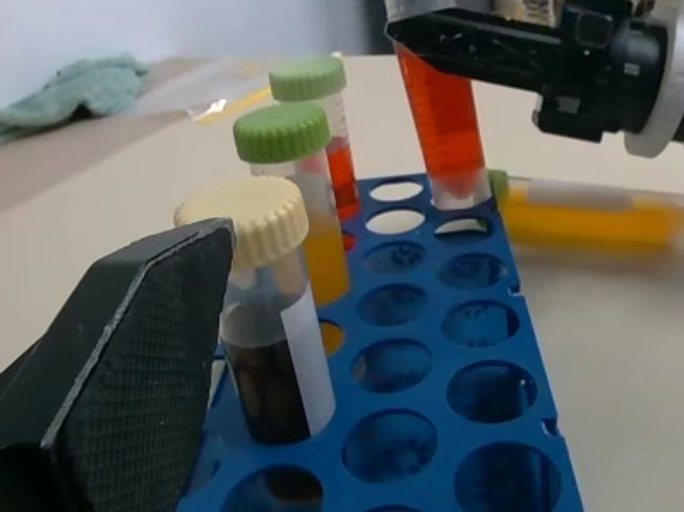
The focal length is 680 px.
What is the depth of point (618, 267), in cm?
32.8
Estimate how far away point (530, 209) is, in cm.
36.5
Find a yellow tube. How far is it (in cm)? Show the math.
Location: (585, 221)
Edges: (586, 252), (594, 186)
Apparent span = sqrt((594 - 586)**2 + (252 - 186)**2) = 66 px
Actual span ~ 3.5 cm
Distance from the camera = focal length * actual span / apparent span = 680 * 3.5 / 66 = 36.1 cm
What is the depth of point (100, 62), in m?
0.76
